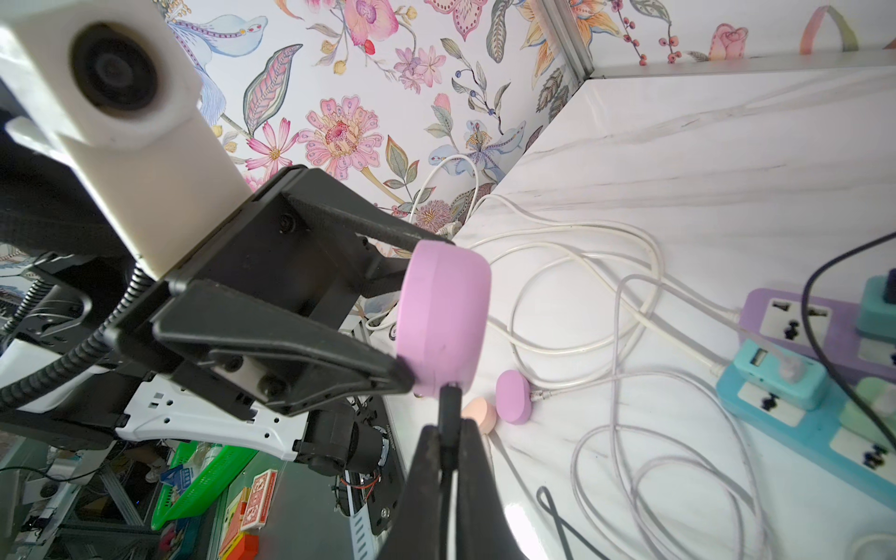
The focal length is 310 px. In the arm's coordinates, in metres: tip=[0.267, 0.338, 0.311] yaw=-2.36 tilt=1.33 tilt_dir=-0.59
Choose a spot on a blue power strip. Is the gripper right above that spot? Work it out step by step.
Blue power strip: at (810, 432)
Where the gripper would land: (667, 550)
Error right in the picture ~ 0.119 m
Error up in the picture ~ 0.050 m
Picture right, in the arm's axes = (cos(yaw), sin(yaw)) = (cos(-2.36), sin(-2.36)) = (-0.710, -0.704)
Picture up, in the arm's axes = (-sin(yaw), cos(yaw)) = (0.704, -0.710)
Move = error right * picture right + error up * picture up = 0.119 * (-0.710, -0.704) + 0.050 * (0.704, -0.710) = (-0.049, -0.119) m
Goal = tip + move = (0.267, 0.338) + (-0.049, -0.119) = (0.218, 0.219) m
Distance to move = sqrt((-0.049)**2 + (-0.119)**2) = 0.129 m
Lined up (within 0.02 m)? 0.129 >= 0.02, so no
